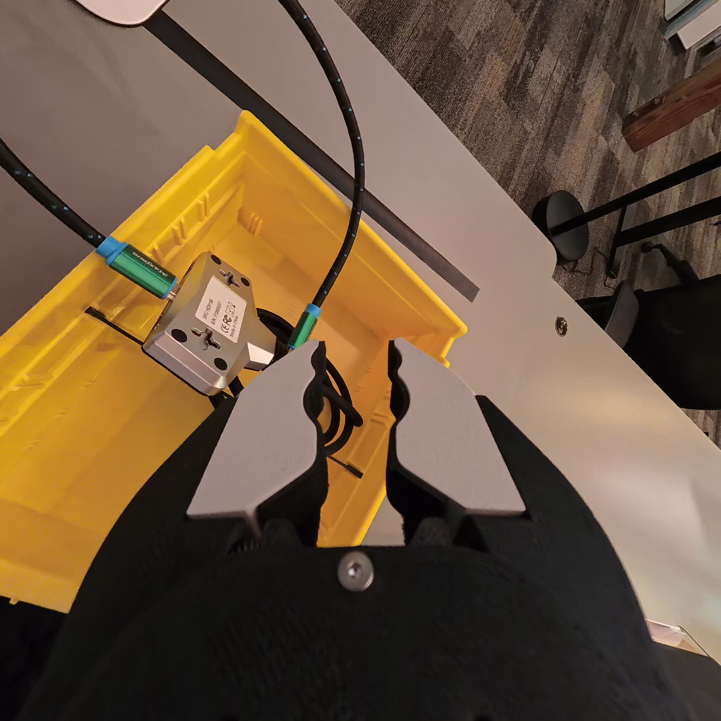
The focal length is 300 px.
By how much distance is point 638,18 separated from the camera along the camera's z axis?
7.321 ft

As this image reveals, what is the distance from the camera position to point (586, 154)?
182.8 centimetres

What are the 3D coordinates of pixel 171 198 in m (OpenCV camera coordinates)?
(-0.102, -0.088, 0.164)

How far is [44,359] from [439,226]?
37.9cm

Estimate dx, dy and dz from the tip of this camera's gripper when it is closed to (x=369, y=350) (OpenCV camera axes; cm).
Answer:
(1.1, -0.4, 17.7)

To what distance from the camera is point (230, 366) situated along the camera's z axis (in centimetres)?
15.5

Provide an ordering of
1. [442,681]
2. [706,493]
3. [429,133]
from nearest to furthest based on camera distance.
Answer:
[442,681], [429,133], [706,493]

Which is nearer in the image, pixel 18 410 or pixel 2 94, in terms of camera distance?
pixel 18 410

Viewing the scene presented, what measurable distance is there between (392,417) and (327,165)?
0.263 m

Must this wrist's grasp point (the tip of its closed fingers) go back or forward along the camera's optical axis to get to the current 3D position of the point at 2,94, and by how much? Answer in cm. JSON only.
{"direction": "forward", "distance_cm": 6.2}

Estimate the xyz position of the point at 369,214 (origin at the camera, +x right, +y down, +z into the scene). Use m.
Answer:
(0.010, -0.160, 0.333)

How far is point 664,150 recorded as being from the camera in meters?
2.301

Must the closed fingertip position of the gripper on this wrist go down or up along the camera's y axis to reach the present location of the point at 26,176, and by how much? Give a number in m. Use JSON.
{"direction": "up", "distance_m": 0.067}

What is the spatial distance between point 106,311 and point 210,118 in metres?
0.203

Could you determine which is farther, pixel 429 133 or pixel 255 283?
pixel 429 133

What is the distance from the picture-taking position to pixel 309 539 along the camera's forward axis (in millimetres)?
221

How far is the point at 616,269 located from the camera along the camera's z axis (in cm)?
184.0

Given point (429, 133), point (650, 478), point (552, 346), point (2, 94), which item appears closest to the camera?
point (2, 94)

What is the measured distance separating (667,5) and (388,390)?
435.8cm

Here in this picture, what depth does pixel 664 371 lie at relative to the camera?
919 millimetres

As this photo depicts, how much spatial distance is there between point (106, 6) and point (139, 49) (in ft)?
0.093

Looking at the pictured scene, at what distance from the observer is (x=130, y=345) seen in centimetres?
23.0

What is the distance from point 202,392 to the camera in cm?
14.7

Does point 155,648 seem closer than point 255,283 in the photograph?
Yes

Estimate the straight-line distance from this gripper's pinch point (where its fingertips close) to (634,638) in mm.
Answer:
119

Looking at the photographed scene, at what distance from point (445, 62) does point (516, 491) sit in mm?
1918

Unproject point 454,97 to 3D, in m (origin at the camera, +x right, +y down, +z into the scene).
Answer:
(0.429, -1.201, 1.379)
